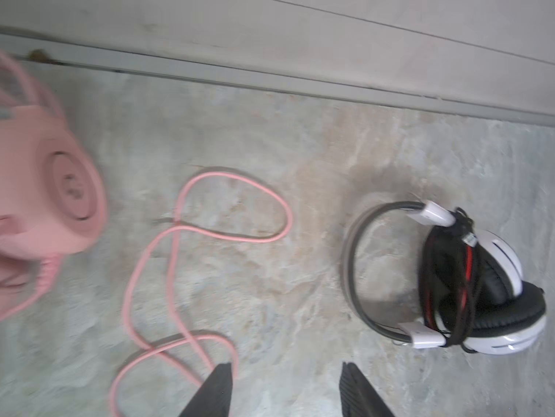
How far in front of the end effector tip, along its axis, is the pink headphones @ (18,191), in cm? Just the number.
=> 9.5
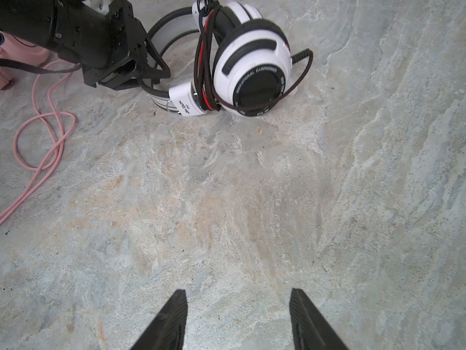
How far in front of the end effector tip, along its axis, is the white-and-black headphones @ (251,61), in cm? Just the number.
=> 17.8
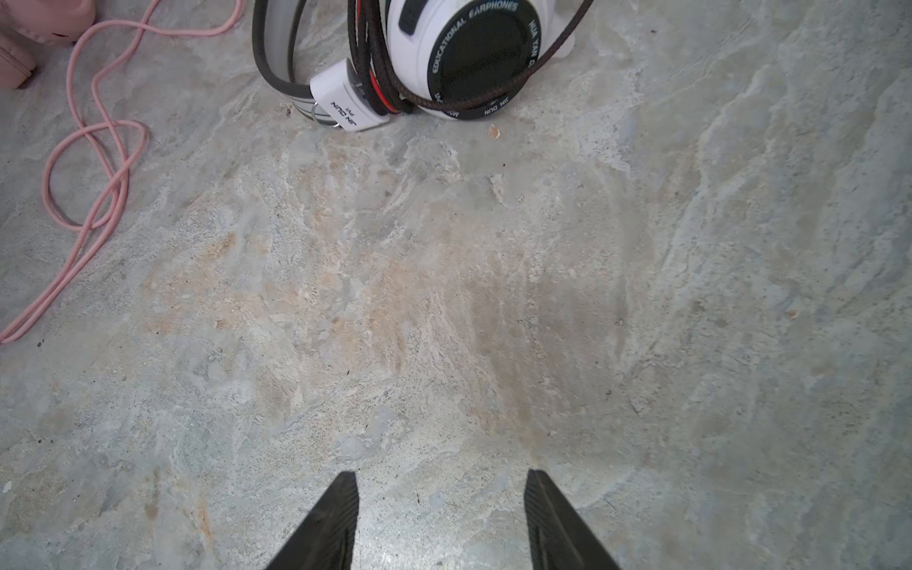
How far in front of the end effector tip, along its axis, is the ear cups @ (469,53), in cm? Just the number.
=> 14.7
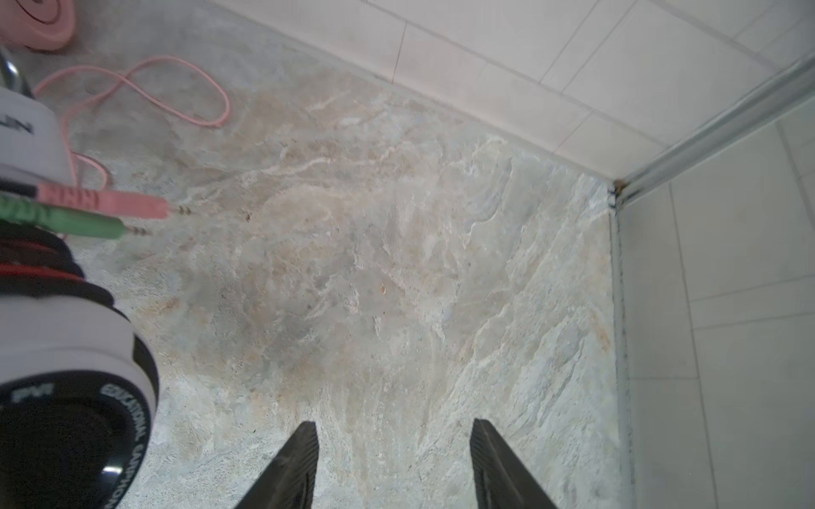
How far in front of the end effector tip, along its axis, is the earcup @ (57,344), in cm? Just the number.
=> 0.5
